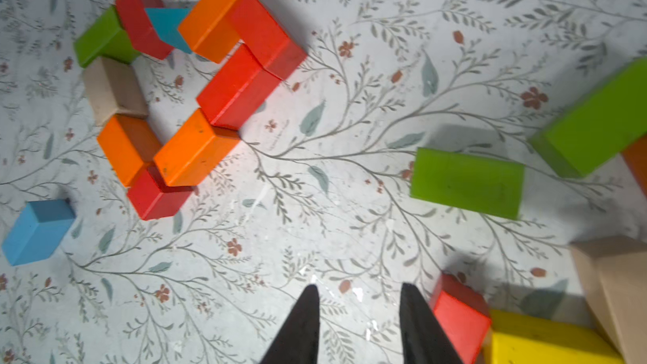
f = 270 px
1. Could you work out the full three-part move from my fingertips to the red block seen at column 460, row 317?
6 cm right; 6 cm down; 3 cm forward
